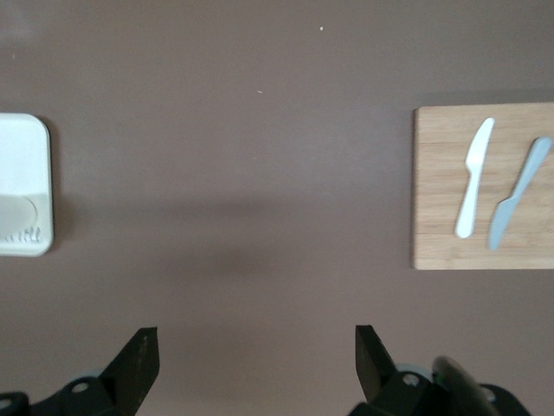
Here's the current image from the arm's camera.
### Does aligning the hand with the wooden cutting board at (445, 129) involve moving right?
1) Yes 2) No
1

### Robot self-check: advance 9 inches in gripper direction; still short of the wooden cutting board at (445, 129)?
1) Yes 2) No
1

